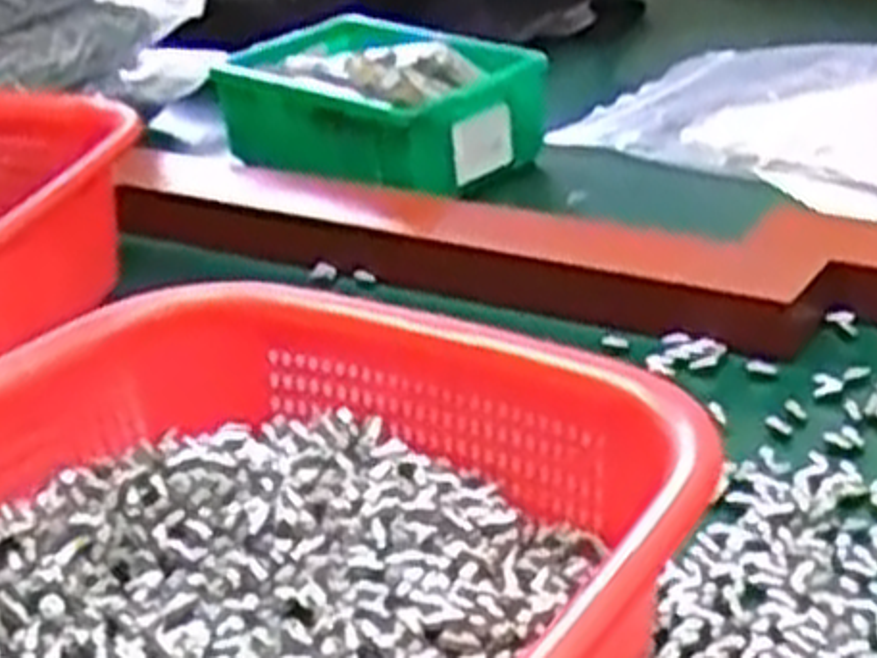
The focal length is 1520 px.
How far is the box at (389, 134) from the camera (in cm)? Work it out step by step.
Edge pixels: (210, 75), (545, 128)
True size ≈ 16.9 cm
Size in the image = √((545 - 210)² + (128 - 75)²) = 339 px
Distance from the camera = focal length · true size / size in the image = 1520 · 16.9 / 339 = 75.8 cm
